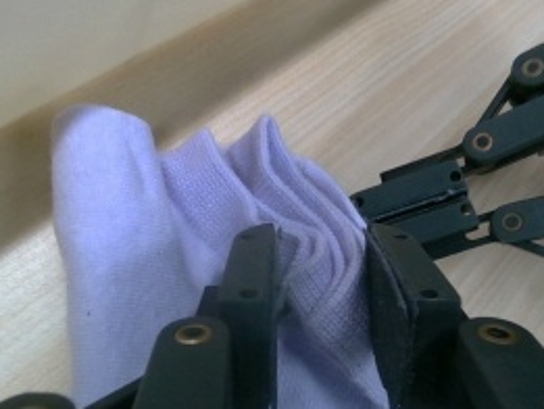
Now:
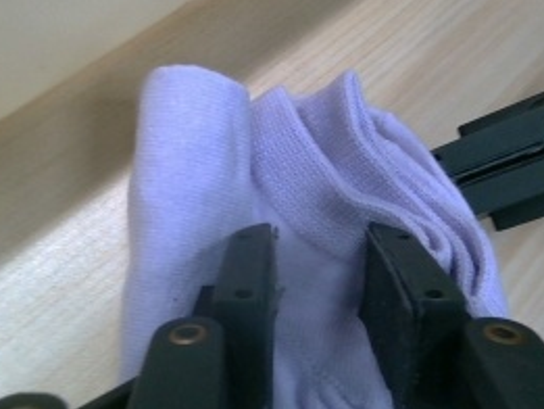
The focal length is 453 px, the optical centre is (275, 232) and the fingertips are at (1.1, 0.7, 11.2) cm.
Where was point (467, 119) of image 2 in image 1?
[388, 168]
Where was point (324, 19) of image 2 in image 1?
[264, 75]
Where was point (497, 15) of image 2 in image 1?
[422, 77]
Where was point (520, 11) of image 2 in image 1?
[443, 74]
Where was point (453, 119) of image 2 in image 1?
[378, 168]
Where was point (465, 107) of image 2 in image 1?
[392, 158]
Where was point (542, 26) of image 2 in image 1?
[463, 87]
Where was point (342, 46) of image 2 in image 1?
[280, 100]
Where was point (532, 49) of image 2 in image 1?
[453, 107]
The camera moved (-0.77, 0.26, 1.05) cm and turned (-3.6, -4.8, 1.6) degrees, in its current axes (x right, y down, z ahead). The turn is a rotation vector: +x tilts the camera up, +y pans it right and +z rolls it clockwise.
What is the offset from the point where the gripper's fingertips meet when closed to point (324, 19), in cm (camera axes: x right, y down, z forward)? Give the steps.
In image 1: (264, 75)
Lens distortion: small
With the camera's turn undone = (264, 75) rotated by (3.6, 4.8, -1.6) degrees = (297, 42)
Shift in x = 297 - 324 = -27 px
Pixels from centre = 297 - 275 = 22 px
Depth = (focal length * move right - pixels from centre * move ahead) / shift = (453 * (-0.77) - 22 * 1.05) / (-27) = (-348.81 - 23.1) / (-27) = -371.91 / (-27) = 13.8 cm
Right of the camera = (x - centre x) * depth / focal length = (324 - 275) * 13.8 / 453 = 1.5 cm
Down from the camera = (y - centre y) * depth / focal length = (19 - 232) * 13.8 / 453 = -6.5 cm
Offset = (right, down, depth) - fingertips = (1.5, -6.5, 13.8) - (1.1, 0.7, 11.2) = (0.4, -7.2, 2.6) cm
Between the fingers? no
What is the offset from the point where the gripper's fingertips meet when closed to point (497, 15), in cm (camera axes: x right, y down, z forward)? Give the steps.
In image 1: (422, 77)
Lens distortion: small
With the camera's turn undone = (422, 77) rotated by (3.6, 4.8, -1.6) degrees = (464, 34)
Shift in x = 464 - 497 = -33 px
Pixels from centre = 464 - 275 = 189 px
Depth = (focal length * move right - pixels from centre * move ahead) / shift = (453 * (-0.77) - 189 * 1.05) / (-33) = (-348.81 - 198.45) / (-33) = -547.26 / (-33) = 16.6 cm
Right of the camera = (x - centre x) * depth / focal length = (497 - 275) * 16.6 / 453 = 8.1 cm
Down from the camera = (y - centre y) * depth / focal length = (15 - 232) * 16.6 / 453 = -8.0 cm
Offset = (right, down, depth) - fingertips = (8.1, -8.0, 16.6) - (1.1, 0.7, 11.2) = (7.0, -8.7, 5.4) cm
Between the fingers? no
